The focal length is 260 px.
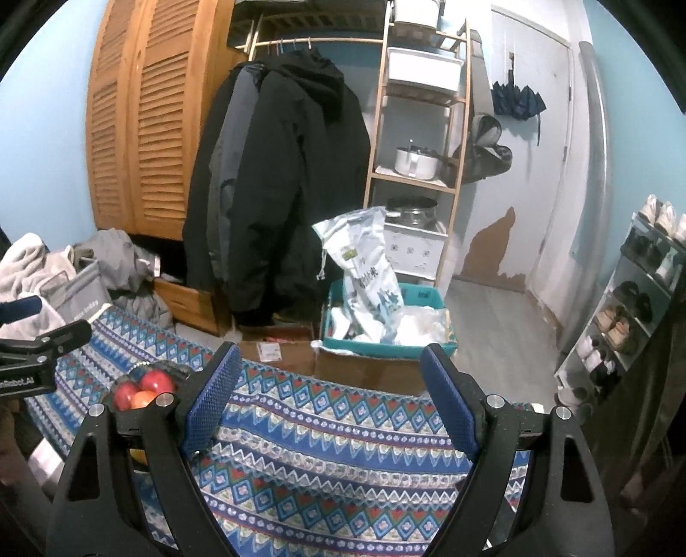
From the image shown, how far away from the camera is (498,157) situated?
654 millimetres

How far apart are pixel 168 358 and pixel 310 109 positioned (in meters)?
0.704

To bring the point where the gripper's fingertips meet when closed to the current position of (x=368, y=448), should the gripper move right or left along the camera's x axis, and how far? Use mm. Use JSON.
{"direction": "right", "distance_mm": 62}

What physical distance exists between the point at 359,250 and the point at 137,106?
93.5 cm

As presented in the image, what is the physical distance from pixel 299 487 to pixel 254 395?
0.618 ft

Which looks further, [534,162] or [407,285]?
[534,162]

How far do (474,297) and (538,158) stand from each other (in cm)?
103.0

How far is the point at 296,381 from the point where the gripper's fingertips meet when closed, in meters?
0.378

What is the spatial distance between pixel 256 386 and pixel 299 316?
0.555 m

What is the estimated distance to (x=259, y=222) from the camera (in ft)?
2.034

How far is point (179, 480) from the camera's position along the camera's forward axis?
4.1 centimetres

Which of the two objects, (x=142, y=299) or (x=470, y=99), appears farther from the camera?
(x=142, y=299)

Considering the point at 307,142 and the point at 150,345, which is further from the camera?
the point at 307,142

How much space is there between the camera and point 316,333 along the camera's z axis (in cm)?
91.9

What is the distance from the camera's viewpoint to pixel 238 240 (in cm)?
63.4

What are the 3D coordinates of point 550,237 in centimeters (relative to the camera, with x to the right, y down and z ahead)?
(150.3, -27.4, 134.2)

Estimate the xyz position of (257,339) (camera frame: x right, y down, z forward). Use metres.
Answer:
(-0.268, 0.225, 0.912)

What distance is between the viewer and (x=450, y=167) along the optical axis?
83.0 cm

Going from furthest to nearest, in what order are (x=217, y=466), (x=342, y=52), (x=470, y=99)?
(x=342, y=52) → (x=470, y=99) → (x=217, y=466)

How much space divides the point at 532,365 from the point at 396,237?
1.017 metres

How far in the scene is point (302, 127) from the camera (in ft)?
2.011

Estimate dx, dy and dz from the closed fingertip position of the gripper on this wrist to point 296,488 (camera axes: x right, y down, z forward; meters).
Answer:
(-0.054, 0.281, 0.172)

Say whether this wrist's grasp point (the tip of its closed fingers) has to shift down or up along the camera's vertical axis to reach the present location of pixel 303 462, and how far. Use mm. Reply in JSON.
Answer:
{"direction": "down", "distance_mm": 255}

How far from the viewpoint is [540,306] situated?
1424 mm

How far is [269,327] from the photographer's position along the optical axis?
3.018ft

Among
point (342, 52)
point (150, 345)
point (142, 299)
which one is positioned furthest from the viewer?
point (142, 299)

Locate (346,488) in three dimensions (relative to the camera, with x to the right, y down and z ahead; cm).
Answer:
(2.3, 32.7, 31.2)
